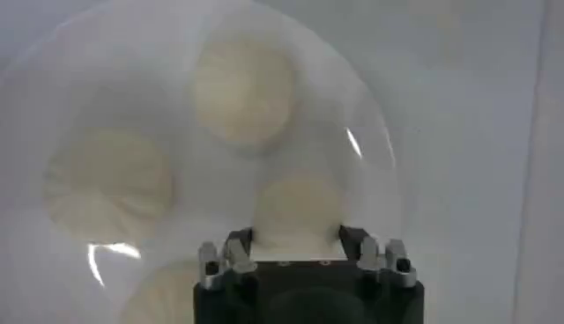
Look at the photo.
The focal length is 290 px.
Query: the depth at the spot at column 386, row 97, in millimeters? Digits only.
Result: 274
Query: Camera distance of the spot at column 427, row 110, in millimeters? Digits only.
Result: 287
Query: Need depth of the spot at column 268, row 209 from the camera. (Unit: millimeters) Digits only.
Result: 213
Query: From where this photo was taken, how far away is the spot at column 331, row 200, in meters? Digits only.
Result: 0.219
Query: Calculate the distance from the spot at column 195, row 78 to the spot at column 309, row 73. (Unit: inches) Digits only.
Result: 3.5
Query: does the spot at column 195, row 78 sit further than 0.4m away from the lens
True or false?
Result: False
